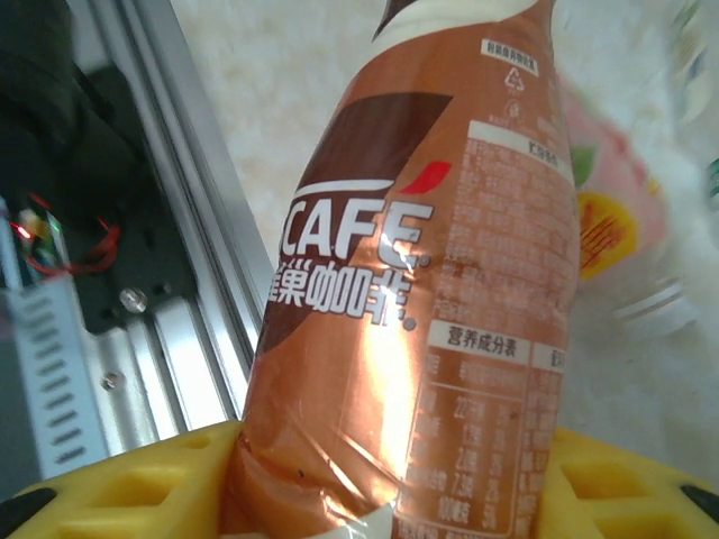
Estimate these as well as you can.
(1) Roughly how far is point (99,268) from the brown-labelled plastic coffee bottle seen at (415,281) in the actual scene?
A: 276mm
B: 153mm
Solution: A
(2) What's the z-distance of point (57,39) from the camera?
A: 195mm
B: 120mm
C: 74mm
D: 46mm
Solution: A
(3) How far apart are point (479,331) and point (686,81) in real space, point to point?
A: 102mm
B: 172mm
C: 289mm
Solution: C
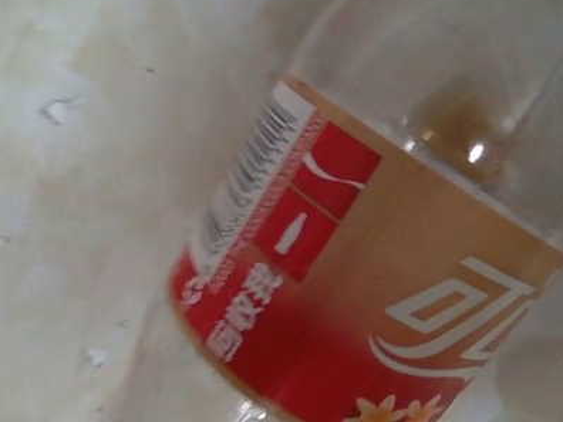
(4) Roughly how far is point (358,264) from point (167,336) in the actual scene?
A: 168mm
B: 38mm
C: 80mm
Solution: B
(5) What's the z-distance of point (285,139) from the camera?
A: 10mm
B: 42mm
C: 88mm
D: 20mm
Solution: C
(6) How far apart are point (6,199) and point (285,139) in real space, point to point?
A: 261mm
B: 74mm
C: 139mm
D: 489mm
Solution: C
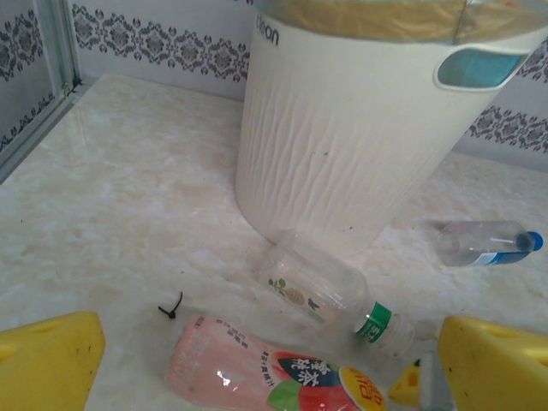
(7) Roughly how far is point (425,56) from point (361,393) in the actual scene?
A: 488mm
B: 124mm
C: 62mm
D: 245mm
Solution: D
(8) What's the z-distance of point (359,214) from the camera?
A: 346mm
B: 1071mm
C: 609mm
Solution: A
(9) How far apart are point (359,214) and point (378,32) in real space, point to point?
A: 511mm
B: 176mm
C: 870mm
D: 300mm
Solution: B
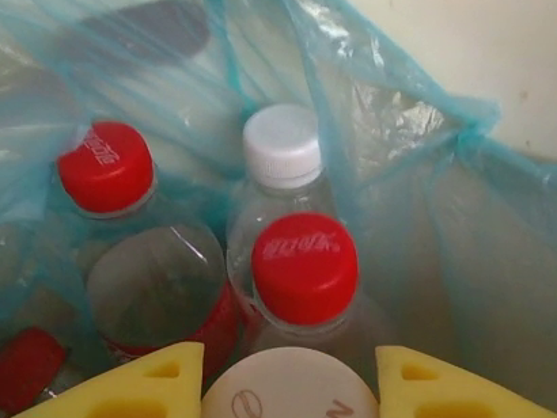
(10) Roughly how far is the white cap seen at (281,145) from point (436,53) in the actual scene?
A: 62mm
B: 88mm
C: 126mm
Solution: A
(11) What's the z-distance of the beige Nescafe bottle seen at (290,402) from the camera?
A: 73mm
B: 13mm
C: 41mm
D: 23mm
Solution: A
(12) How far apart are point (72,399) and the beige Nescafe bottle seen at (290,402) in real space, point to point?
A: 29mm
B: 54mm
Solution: A
